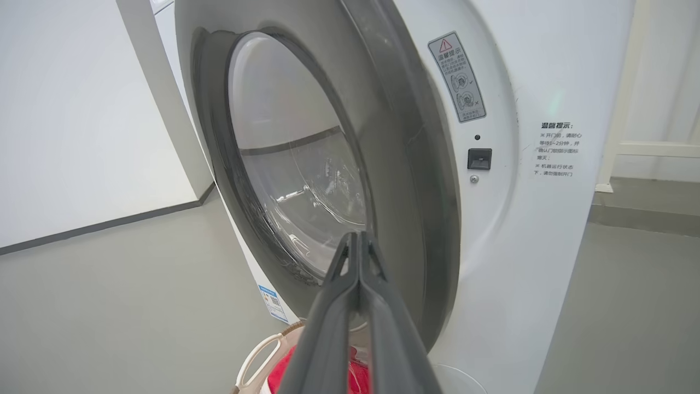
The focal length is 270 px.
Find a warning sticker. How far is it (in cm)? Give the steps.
Location: (456, 76)
Endpoints: (441, 36), (475, 119)
Size in pixels = sqrt((475 - 441)^2 + (119 - 36)^2) = 90 px
Real size ≈ 7.9 cm
Depth = focal length * real size / size in pixels = 270 * 7.9 / 90 = 23.7 cm
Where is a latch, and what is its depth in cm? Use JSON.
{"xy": [478, 158], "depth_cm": 25.9}
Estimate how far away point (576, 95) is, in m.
0.19
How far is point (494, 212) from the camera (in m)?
0.27
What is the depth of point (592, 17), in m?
0.17
